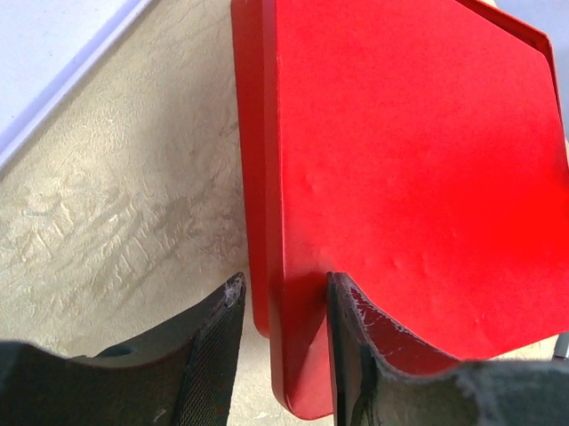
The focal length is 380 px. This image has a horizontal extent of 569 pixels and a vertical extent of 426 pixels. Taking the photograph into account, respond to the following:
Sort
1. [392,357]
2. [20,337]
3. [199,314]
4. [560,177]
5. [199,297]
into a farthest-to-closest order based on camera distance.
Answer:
[560,177] > [199,297] > [20,337] > [199,314] > [392,357]

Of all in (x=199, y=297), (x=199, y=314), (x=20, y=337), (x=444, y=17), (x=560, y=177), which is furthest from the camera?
(x=560, y=177)

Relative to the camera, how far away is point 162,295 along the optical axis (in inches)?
7.14

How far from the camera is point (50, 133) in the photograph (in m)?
0.166

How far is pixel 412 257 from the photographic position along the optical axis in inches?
6.65

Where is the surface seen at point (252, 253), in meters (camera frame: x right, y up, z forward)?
(-0.016, -0.021, 0.201)

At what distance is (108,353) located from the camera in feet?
0.243

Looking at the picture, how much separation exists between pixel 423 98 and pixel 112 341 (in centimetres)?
18.6

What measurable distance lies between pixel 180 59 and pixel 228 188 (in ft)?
0.227

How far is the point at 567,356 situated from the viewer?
32mm

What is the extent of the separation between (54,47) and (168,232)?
91 millimetres

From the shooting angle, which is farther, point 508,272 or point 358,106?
point 508,272

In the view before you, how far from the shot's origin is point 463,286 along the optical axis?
18.3 cm

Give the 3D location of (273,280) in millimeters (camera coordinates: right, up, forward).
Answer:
(-4, -25, 139)

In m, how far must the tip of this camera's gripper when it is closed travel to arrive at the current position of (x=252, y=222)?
0.056

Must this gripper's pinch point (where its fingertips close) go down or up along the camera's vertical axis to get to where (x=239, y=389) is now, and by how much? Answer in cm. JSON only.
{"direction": "down", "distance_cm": 6.4}

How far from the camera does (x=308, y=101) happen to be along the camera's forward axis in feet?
0.508

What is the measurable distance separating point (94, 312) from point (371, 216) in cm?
12.4

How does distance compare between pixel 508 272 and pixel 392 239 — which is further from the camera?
pixel 508 272

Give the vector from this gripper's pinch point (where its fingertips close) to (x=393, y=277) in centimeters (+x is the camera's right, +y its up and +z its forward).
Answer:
(4.4, -0.1, 1.4)

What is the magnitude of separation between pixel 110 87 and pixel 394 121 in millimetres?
132

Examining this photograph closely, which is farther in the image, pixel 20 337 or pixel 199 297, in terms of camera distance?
pixel 199 297

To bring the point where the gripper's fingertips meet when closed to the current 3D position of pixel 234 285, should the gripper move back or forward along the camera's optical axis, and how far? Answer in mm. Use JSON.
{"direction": "back", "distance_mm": 24}

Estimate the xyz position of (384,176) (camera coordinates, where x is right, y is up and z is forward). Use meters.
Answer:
(0.045, 0.016, 0.168)

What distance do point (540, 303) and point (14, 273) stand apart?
0.265 meters

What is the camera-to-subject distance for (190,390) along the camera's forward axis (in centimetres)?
7.5

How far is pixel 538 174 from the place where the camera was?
234 millimetres
